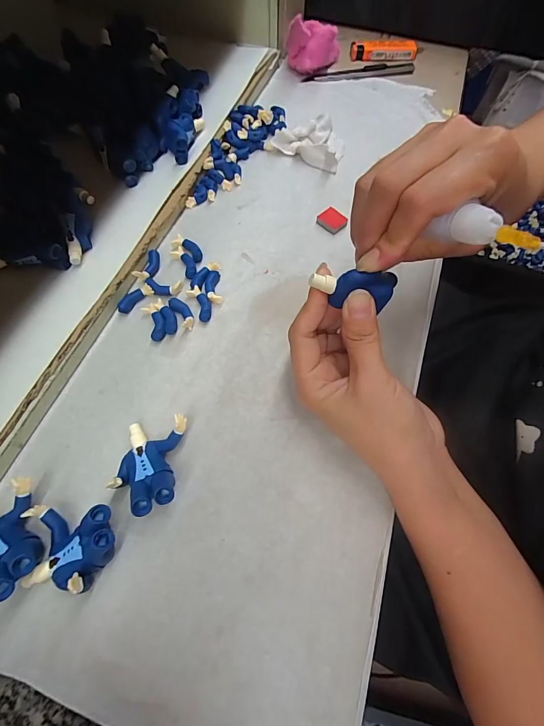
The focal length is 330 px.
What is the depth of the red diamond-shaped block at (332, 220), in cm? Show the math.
Edge pixels: (320, 213), (343, 229)
Physical span ≈ 2.5 cm
Span in pixels = sqrt((343 - 320)^2 + (229 - 213)^2) = 28 px
Distance from the camera = focal length * physical span / span in pixels = 330 * 2.5 / 28 = 29.5 cm
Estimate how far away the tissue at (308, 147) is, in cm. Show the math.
Edge pixels: (266, 142), (337, 169)
Physical span ≈ 7.7 cm
Span in pixels = sqrt((337 - 266)^2 + (169 - 142)^2) = 76 px
Distance from the camera = focal length * physical span / span in pixels = 330 * 7.7 / 76 = 33.4 cm
